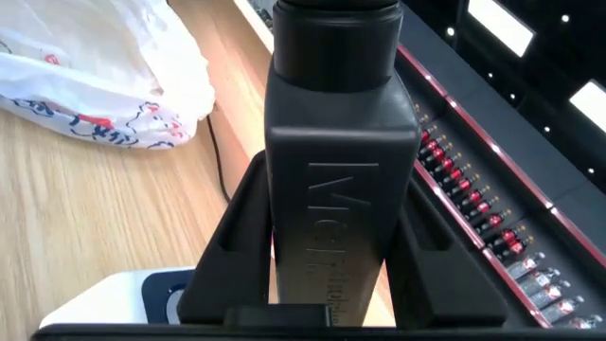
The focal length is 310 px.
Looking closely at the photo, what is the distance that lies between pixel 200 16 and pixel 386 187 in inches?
30.83

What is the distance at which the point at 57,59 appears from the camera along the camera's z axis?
0.269 meters

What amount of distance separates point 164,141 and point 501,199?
6.026 ft

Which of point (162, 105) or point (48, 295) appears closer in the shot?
point (48, 295)

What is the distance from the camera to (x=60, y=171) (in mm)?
204

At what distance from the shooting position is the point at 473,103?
5.938 feet

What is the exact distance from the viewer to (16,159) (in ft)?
0.604

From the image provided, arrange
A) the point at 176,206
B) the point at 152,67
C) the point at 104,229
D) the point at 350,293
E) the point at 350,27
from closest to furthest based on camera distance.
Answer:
1. the point at 350,27
2. the point at 350,293
3. the point at 104,229
4. the point at 176,206
5. the point at 152,67

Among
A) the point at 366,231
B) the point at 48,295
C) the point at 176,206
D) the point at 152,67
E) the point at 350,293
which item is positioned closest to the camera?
the point at 366,231

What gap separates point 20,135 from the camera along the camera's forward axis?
19.6 centimetres

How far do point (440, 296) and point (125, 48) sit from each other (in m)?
0.434

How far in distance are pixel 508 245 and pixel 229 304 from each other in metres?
1.932

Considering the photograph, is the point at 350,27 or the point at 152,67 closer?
the point at 350,27

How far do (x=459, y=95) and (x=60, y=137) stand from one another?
2.009m

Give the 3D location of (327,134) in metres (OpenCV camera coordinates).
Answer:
(0.006, -0.008, 0.068)

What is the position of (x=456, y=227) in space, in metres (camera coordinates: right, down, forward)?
(0.869, 0.316, 1.729)

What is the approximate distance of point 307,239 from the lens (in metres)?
0.089

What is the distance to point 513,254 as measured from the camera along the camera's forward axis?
1599mm

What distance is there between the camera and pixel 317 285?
0.344 ft

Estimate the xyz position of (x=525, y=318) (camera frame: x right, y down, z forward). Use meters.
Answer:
(1.147, 0.756, 1.586)

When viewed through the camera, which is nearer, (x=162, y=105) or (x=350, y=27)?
(x=350, y=27)

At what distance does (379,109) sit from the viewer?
7.2 centimetres

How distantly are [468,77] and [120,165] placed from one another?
82.05 inches
